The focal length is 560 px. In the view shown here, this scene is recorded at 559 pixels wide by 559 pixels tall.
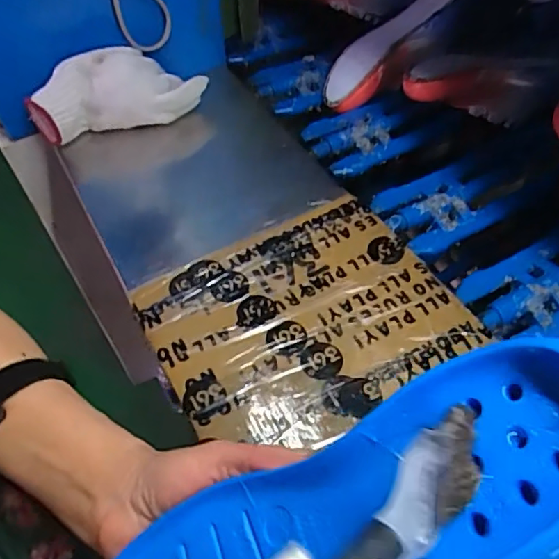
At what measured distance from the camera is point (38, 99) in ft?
1.92

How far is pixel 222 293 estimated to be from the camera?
0.49m

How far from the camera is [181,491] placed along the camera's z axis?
273 millimetres

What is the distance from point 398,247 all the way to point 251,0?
1.349 ft

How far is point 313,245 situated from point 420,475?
1.131 feet

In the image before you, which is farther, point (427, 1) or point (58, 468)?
point (427, 1)

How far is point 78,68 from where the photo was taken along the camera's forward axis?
58.5cm

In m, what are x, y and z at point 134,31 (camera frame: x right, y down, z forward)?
(-0.163, -0.279, 0.624)

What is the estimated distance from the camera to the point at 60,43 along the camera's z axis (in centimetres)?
60.1

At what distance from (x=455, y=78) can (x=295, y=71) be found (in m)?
0.25

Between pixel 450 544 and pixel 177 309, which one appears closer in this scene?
pixel 450 544

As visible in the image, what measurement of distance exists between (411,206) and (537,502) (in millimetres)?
420

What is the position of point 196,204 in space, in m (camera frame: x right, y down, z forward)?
(-0.123, -0.112, 0.826)

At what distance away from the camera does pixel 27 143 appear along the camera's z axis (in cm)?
65.6

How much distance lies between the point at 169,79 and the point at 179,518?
1.625 feet

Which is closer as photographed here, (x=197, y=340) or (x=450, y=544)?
(x=450, y=544)

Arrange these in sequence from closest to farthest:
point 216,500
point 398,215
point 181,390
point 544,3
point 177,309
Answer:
point 216,500
point 181,390
point 177,309
point 398,215
point 544,3

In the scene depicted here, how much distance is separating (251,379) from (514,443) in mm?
263

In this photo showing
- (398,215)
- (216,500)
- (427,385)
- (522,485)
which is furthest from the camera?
(398,215)

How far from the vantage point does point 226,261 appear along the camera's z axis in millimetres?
516

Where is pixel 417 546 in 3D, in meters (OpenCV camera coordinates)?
(0.049, 0.094, 0.198)

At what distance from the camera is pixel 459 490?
8.05 inches

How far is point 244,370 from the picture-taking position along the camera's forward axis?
45.0cm
